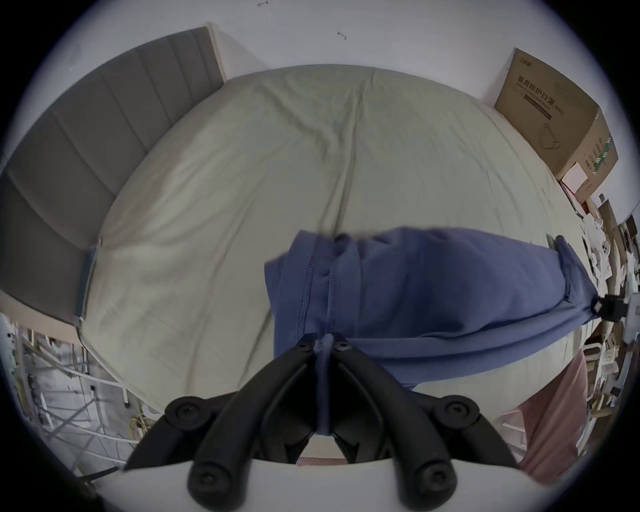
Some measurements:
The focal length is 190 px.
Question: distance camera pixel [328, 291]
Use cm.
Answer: Roughly 13.3 centimetres from the viewpoint.

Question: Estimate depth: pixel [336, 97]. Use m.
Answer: 0.347 metres.

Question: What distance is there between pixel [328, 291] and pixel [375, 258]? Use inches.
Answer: About 2.0 inches, straight-line.

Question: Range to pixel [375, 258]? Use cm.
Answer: It's about 15.3 centimetres away.

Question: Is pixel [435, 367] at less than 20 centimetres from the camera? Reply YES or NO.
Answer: YES.

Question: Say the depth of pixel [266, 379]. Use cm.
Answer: That's 6.3 centimetres.

